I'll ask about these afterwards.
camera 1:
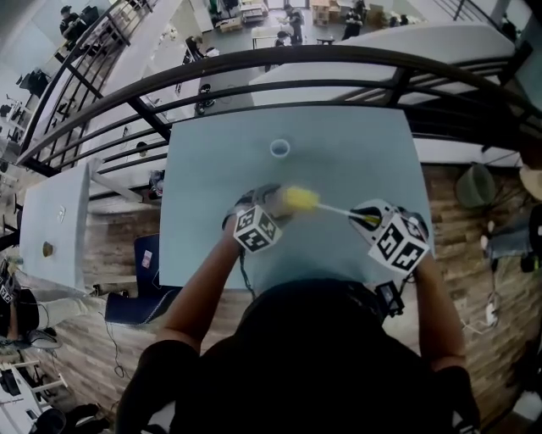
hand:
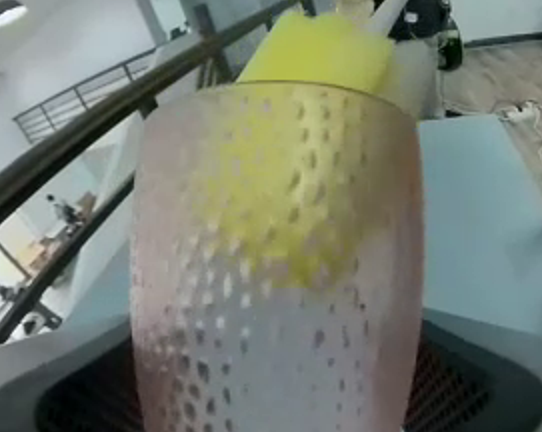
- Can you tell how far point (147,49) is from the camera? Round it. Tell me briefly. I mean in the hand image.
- The camera sees point (147,49) at a depth of 3.8 m.
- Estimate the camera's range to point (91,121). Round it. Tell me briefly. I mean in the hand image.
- The image puts point (91,121) at a depth of 0.7 m.
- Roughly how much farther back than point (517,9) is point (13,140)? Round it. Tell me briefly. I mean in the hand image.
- The extra depth of point (13,140) over point (517,9) is 2.9 m.
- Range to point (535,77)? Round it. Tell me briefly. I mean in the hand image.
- The camera's distance to point (535,77) comes out to 2.0 m.
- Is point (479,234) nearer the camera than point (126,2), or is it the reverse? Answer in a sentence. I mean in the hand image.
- In the comparison between point (479,234) and point (126,2), the closer to the camera is point (479,234).
